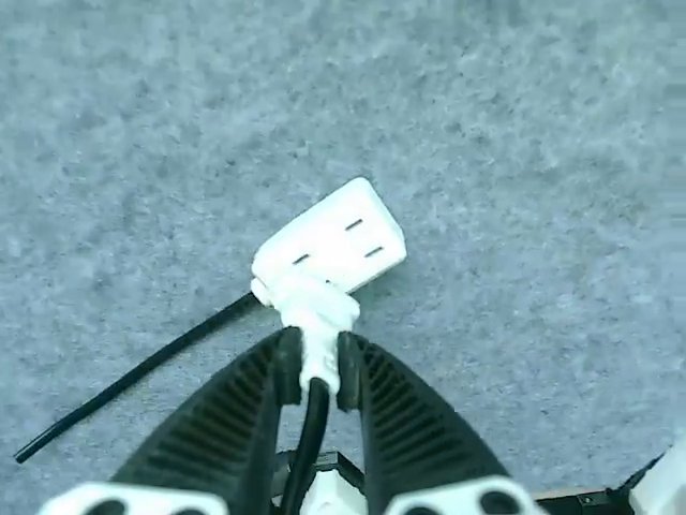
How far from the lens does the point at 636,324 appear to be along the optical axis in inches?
7.84

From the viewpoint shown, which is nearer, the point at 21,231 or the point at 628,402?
the point at 21,231

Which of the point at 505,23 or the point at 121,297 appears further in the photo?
the point at 121,297

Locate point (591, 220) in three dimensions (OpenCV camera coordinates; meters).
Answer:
(0.087, -0.014, 0.179)

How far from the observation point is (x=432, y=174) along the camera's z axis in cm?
17.0

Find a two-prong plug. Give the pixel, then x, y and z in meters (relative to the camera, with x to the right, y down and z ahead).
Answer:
[311,306], at (-0.013, 0.014, 0.142)

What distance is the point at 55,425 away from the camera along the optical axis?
21.7cm

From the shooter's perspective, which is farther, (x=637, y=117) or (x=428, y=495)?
(x=637, y=117)

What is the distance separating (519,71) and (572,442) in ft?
0.56

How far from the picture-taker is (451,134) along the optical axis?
16.4 cm

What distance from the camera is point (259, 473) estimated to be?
87 millimetres

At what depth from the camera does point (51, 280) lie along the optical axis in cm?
18.6

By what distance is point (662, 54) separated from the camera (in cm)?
15.4

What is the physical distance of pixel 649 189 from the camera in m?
0.17

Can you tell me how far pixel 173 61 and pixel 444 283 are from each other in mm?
123

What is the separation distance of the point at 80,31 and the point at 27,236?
0.08 meters

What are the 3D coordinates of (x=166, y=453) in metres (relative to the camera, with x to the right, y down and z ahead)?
(-0.033, 0.034, 0.085)
